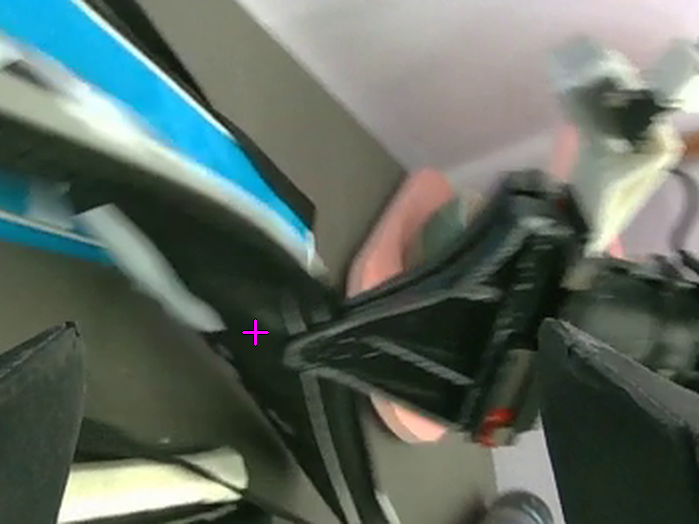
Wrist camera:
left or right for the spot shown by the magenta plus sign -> I'm going with left.
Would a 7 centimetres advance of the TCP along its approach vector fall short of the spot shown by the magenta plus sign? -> yes
